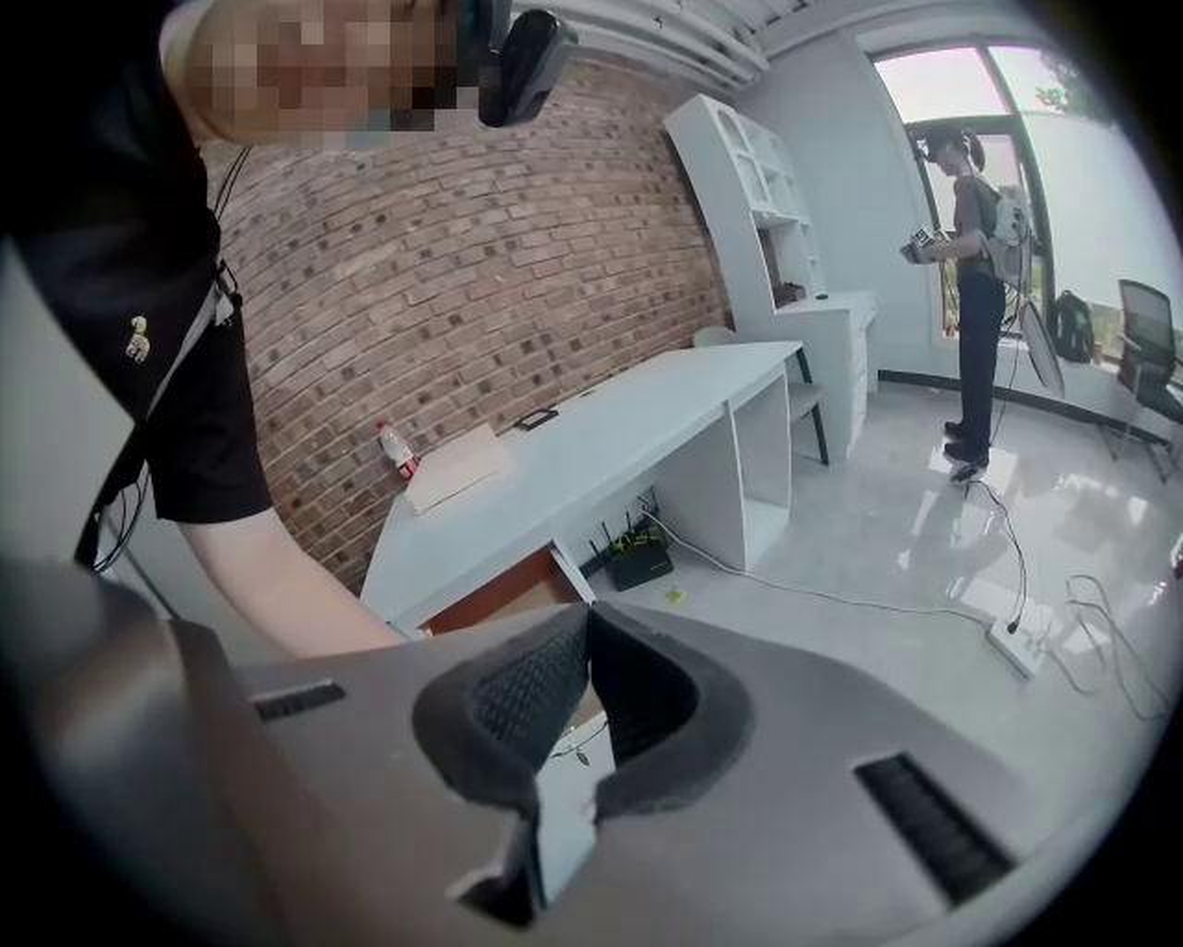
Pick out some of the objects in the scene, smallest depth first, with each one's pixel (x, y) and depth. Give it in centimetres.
- cardboard box: [475, 455]; 60.4 cm
- plastic bottle with red cap: [394, 446]; 72.4 cm

